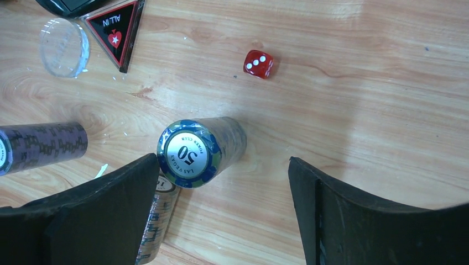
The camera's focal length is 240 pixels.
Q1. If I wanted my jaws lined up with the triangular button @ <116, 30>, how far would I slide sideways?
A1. Left by 3.9 in

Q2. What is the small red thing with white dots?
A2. A die

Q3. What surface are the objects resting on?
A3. A light wooden surface

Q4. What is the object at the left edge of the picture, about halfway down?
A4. It is a dark, patterned cylinder lying on its side.

